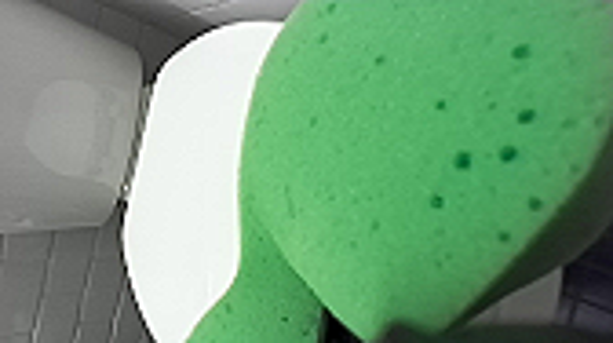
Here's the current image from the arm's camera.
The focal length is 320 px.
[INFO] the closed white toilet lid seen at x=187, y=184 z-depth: 14.7 inches
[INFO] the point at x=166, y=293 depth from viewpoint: 14.3 inches
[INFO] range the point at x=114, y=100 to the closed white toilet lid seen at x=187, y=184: 10.6 inches
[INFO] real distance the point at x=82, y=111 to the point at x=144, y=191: 7.6 inches
